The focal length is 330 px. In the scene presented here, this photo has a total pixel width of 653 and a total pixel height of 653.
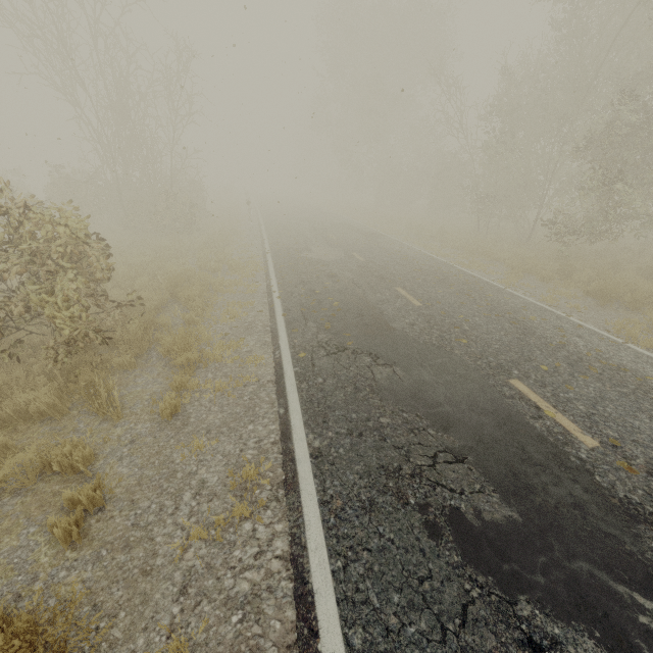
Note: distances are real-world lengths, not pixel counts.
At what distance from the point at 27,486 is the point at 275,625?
3.34 m

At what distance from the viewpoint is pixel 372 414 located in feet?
15.4

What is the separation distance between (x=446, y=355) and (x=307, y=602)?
15.0 ft

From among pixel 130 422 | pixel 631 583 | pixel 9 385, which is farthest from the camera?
pixel 9 385

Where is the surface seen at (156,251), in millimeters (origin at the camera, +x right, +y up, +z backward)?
(-7768, 3429, -14930)

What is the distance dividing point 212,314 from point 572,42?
19.2 m

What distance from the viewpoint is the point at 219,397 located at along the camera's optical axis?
537 centimetres

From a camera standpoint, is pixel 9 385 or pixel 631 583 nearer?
pixel 631 583

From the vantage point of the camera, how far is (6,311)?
4.99 meters

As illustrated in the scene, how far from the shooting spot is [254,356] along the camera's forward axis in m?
6.38

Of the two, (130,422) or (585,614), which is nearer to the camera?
(585,614)

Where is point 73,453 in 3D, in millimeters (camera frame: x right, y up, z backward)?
(-3012, -1515, -3895)

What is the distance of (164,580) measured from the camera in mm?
2947

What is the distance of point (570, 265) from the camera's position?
38.6 ft

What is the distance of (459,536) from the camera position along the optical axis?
311 centimetres

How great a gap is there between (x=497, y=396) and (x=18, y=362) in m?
8.00

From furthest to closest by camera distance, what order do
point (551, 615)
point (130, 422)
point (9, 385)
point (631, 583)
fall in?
point (9, 385) → point (130, 422) → point (631, 583) → point (551, 615)

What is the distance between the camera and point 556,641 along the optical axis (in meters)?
2.41

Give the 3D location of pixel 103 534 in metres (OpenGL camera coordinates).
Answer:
(-2.26, -2.11, -3.31)

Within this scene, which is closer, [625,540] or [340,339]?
[625,540]

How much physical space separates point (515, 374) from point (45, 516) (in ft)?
21.9

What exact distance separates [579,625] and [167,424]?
488cm

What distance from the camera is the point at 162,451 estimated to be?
4.31 metres
